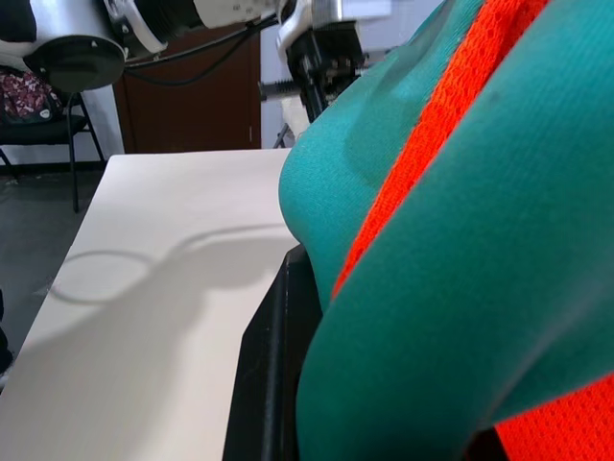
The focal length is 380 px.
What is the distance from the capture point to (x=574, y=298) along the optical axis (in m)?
0.048

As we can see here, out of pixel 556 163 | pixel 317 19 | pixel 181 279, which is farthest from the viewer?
pixel 181 279

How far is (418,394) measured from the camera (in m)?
0.050

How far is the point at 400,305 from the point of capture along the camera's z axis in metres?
0.050

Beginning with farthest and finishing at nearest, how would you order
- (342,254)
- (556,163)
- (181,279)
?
(181,279)
(342,254)
(556,163)

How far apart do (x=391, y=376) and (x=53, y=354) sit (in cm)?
31.5

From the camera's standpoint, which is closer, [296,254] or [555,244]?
[555,244]

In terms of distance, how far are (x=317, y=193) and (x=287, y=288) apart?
0.021 metres

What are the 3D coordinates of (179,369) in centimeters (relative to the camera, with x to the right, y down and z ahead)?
(-8.9, 10.1, 27.5)

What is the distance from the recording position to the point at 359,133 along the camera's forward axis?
0.255 ft

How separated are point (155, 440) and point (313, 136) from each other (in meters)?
0.225

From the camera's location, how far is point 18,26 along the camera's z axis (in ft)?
0.823

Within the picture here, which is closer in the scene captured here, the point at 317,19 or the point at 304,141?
the point at 304,141

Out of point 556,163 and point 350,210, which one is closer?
point 556,163

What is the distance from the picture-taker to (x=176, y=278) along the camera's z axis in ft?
1.217

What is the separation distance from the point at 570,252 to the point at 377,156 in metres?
0.036

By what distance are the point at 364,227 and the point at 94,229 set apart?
0.454 meters

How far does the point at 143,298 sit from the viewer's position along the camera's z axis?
34.3cm

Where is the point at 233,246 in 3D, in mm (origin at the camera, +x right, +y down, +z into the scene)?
(-77, 17, 425)

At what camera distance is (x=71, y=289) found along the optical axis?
1.137ft

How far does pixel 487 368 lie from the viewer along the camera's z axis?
4.9 centimetres

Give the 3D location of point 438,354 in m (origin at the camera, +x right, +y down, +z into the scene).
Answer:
(0.018, 0.016, 0.049)
